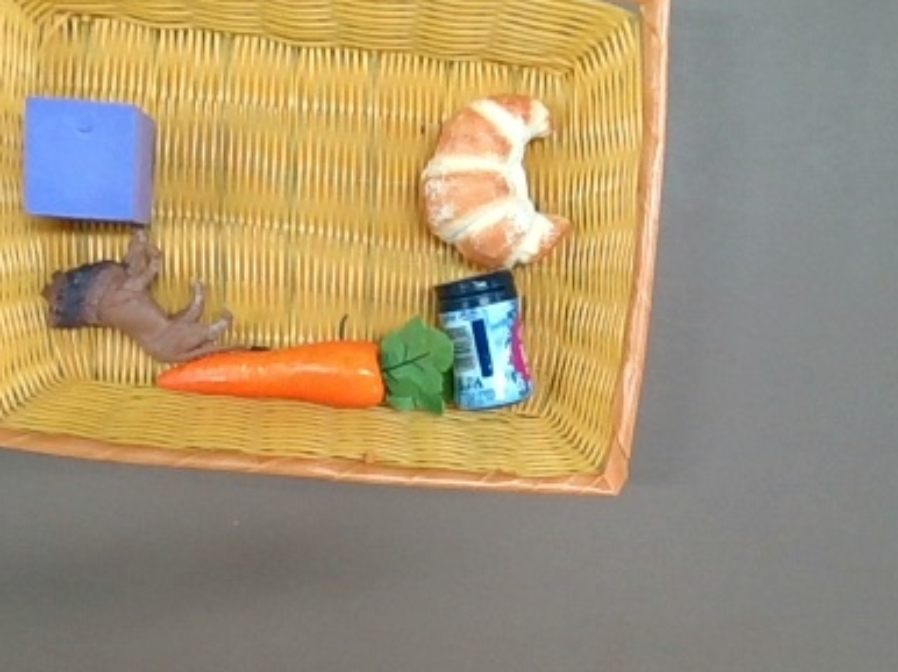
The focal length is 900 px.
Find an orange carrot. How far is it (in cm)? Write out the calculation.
Position in the image: (336, 375)
Edge pixels: (159, 374), (380, 374)
Size in pixels = 380 − 159 = 221 px
Actual size ≈ 13.9 cm
Depth = focal length × actual size ÷ size in pixels = 900 × 13.9 ÷ 221 = 56.6 cm
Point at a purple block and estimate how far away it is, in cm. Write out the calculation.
Position in the image: (89, 149)
Edge pixels: (27, 155), (152, 163)
Size in pixels = √((152 − 27)² + (163 − 155)²) = 125 px
Actual size ≈ 6.6 cm
Depth = focal length × actual size ÷ size in pixels = 900 × 6.6 ÷ 125 = 47.5 cm
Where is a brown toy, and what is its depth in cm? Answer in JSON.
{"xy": [108, 294], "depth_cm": 53.4}
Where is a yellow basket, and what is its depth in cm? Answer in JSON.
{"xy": [301, 73], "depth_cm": 53.7}
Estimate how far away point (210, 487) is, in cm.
59.0
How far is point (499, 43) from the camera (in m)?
0.52
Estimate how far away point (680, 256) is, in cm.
56.4
